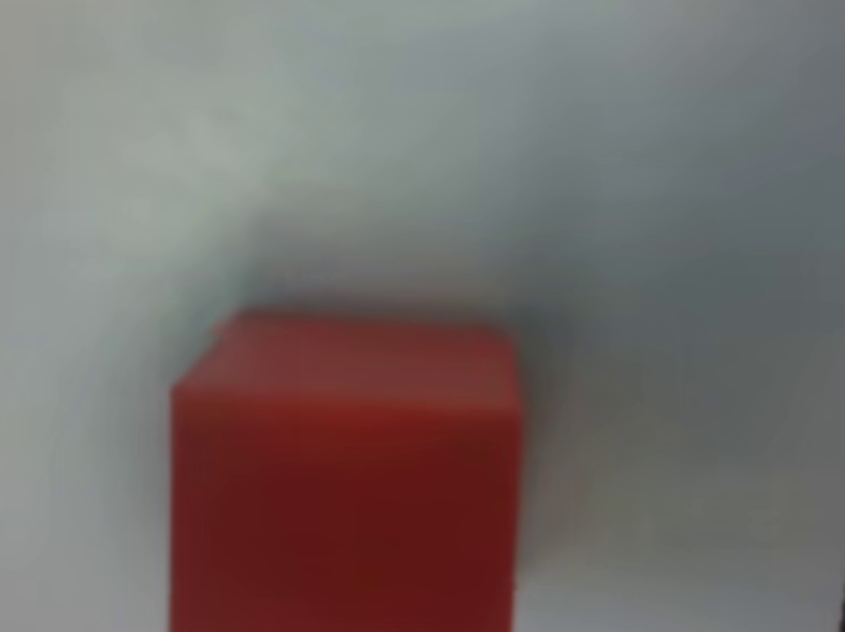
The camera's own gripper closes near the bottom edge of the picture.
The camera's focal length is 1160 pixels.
The in-plane displacement between the gripper axis and the red cube at pixel [349, 517] amounts to 0.004 metres left and 0.001 metres up.
Looking down the gripper's axis, the fingertips are behind the red cube at pixel [349, 517] by 0.015 metres.
